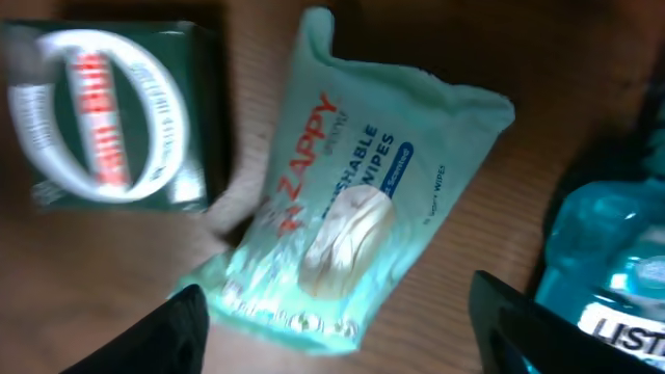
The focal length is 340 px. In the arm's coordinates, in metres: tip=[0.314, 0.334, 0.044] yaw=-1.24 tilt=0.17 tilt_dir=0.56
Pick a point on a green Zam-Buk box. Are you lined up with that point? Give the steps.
Green Zam-Buk box: at (104, 114)
Where the gripper would land: (331, 277)
Offset right in the picture ≈ -0.073 m
Offset up in the picture ≈ 0.052 m
Picture right, in the arm's axes = (cos(yaw), sin(yaw)) = (cos(-1.24), sin(-1.24)) = (0.325, -0.946)
Picture up, in the arm's axes = (-sin(yaw), cos(yaw)) = (0.946, 0.325)
Move = offset right · picture right + offset up · picture up = -0.073 · (0.325, -0.946) + 0.052 · (0.946, 0.325) = (0.025, 0.086) m
New position = tip + move = (0.314, 0.334) + (0.025, 0.086) = (0.339, 0.420) m
Length of the move = √(0.025² + 0.086²) = 0.090 m
Lined up (within 0.02 m)? 0.090 ≥ 0.02, so no
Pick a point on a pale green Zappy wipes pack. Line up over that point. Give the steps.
Pale green Zappy wipes pack: at (353, 197)
Where the gripper would land: (331, 277)
Offset right in the picture ≈ 0.006 m
Offset up in the picture ≈ 0.027 m
Picture right, in the arm's axes = (cos(yaw), sin(yaw)) = (cos(-1.24), sin(-1.24)) = (0.325, -0.946)
Picture up, in the arm's axes = (-sin(yaw), cos(yaw)) = (0.946, 0.325)
Move = offset right · picture right + offset up · picture up = 0.006 · (0.325, -0.946) + 0.027 · (0.946, 0.325) = (0.027, 0.003) m
New position = tip + move = (0.314, 0.334) + (0.027, 0.003) = (0.341, 0.337) m
Length of the move = √(0.027² + 0.003²) = 0.027 m
Lined up before the move (within 0.02 m)? 0.027 ≥ 0.02, so no
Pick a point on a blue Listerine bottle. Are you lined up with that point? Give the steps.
Blue Listerine bottle: at (613, 270)
Where the gripper would land: (331, 277)
Offset right in the picture ≈ 0.094 m
Offset up in the picture ≈ 0.003 m
Picture right, in the arm's axes = (cos(yaw), sin(yaw)) = (cos(-1.24), sin(-1.24)) = (0.325, -0.946)
Picture up, in the arm's axes = (-sin(yaw), cos(yaw)) = (0.946, 0.325)
Move = offset right · picture right + offset up · picture up = 0.094 · (0.325, -0.946) + 0.003 · (0.946, 0.325) = (0.033, -0.088) m
New position = tip + move = (0.314, 0.334) + (0.033, -0.088) = (0.347, 0.246) m
Length of the move = √(0.033² + (-0.088)²) = 0.094 m
Lined up (within 0.02 m)? 0.094 ≥ 0.02, so no
